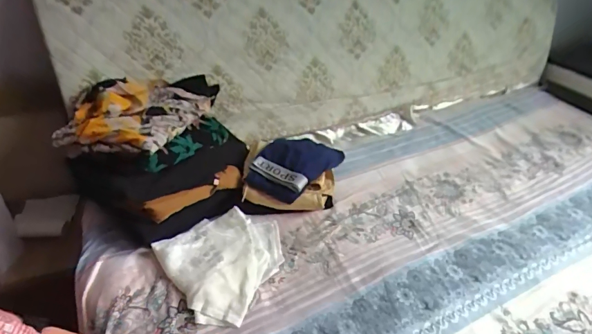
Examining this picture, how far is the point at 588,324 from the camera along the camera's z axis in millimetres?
765

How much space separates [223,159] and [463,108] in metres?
0.915

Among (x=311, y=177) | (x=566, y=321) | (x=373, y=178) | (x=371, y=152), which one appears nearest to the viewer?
(x=566, y=321)

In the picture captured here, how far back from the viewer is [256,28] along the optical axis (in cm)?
112.5

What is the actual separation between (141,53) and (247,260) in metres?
0.596

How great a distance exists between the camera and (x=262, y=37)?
3.801 ft

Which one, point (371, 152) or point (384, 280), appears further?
point (371, 152)

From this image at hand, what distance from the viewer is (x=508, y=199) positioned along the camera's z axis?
1.042 meters

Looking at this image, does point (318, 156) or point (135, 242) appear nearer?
point (135, 242)

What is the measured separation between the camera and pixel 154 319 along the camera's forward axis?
0.760 m

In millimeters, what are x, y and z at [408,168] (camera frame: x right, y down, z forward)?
(326, 3, 1141)

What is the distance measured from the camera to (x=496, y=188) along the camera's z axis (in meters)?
1.075

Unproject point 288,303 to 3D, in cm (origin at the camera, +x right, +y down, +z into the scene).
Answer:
(-1.6, 27.9, 80.1)

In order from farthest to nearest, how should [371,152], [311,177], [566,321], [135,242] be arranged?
[371,152] → [311,177] → [135,242] → [566,321]

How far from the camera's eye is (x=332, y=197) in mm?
1017

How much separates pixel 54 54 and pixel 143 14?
9.07 inches

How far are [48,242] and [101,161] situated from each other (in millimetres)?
295

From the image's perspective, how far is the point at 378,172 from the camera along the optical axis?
3.776 feet

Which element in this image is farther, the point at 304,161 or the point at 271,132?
the point at 271,132

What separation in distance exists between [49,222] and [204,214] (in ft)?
1.497

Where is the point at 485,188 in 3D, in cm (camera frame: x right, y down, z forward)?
(52.1, 5.8, 107.8)

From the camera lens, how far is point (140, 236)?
0.910 metres

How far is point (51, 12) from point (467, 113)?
1278mm
